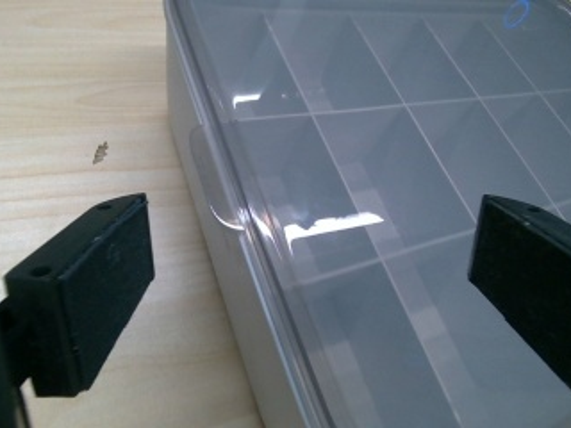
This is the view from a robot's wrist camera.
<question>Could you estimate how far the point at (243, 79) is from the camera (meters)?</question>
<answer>0.184 meters</answer>
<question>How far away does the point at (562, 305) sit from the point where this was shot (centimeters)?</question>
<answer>7.1 centimeters</answer>
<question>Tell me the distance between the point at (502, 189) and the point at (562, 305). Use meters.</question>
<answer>0.148 meters</answer>
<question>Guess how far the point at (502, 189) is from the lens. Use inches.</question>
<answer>7.9 inches</answer>
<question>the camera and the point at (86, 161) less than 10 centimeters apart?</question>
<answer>No</answer>
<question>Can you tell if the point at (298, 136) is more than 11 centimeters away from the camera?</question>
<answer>Yes</answer>
